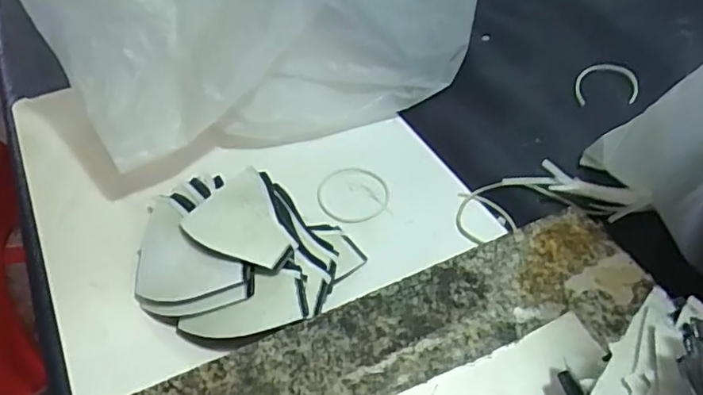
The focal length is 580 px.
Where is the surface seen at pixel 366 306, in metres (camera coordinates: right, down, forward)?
(0.007, 0.056, 0.296)

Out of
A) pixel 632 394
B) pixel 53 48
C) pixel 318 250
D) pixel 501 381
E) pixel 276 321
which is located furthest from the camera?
pixel 53 48

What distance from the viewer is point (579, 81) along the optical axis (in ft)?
1.502

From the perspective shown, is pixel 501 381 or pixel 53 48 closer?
pixel 501 381

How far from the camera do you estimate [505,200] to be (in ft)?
1.228

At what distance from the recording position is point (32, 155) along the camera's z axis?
422 millimetres

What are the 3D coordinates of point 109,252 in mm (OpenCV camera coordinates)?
(-148, 34, 356)

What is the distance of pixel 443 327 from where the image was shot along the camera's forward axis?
28.6 centimetres

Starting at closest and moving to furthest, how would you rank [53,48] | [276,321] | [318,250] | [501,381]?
[501,381] < [276,321] < [318,250] < [53,48]

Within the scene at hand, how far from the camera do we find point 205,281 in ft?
1.020

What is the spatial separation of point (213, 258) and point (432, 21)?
23.0 cm

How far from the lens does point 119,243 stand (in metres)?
0.359

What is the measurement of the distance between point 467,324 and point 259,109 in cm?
20.9

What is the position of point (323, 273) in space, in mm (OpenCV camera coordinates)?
(-16, 43, 328)

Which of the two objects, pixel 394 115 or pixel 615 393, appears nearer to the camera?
pixel 615 393

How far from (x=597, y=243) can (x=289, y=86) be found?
8.99 inches

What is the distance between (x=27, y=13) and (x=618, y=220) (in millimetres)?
397

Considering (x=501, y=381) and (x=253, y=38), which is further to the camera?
(x=253, y=38)

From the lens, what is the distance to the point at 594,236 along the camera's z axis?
1.043ft

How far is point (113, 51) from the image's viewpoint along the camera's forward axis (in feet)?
1.264

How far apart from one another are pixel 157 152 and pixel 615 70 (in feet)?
1.155

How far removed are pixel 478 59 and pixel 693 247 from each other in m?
0.215

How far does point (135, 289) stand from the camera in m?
0.334
